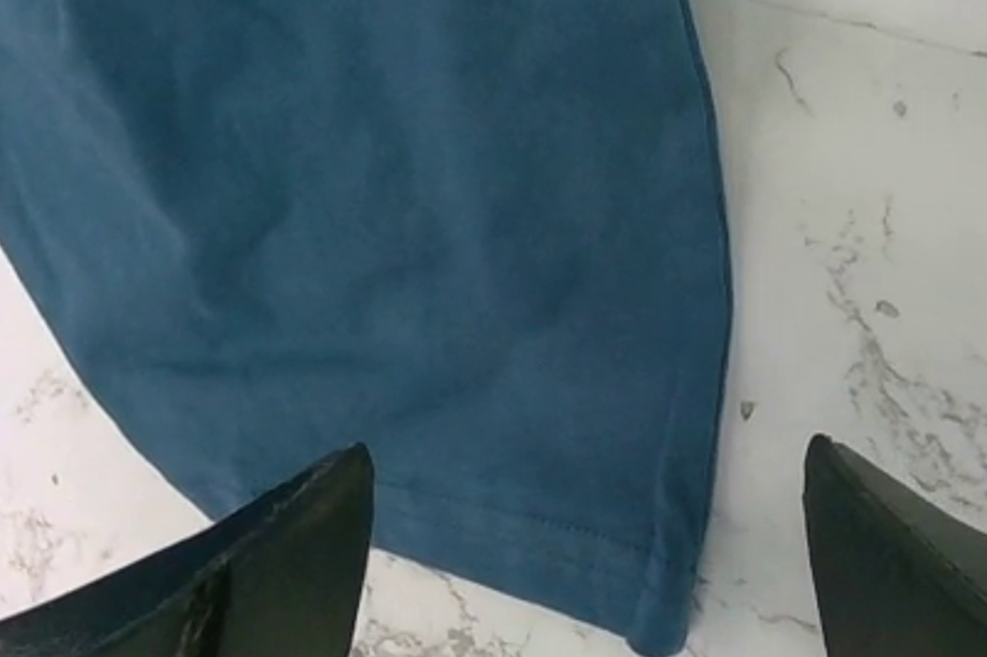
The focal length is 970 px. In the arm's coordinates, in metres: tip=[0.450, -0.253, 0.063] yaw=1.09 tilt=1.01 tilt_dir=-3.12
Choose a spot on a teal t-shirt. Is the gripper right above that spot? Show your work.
Teal t-shirt: pixel (338, 124)
Going straight down, the gripper lands at: (732, 435)
Error right in the picture ≈ -0.065 m
Error up in the picture ≈ 0.061 m
Picture right, in the arm's axes = (cos(yaw), sin(yaw)) = (cos(1.09), sin(1.09)) = (0.462, 0.887)
Picture up, in the arm's axes = (-sin(yaw), cos(yaw)) = (-0.887, 0.462)
Move = error right × picture right + error up × picture up = -0.065 × (0.462, 0.887) + 0.061 × (-0.887, 0.462) = (-0.084, -0.029) m
Target = tip + move = (0.450, -0.253) + (-0.084, -0.029) = (0.366, -0.282) m
Distance to move = √((-0.084)² + (-0.029)²) = 0.089 m
Lined up (within 0.02 m)? 0.089 ≥ 0.02, so no
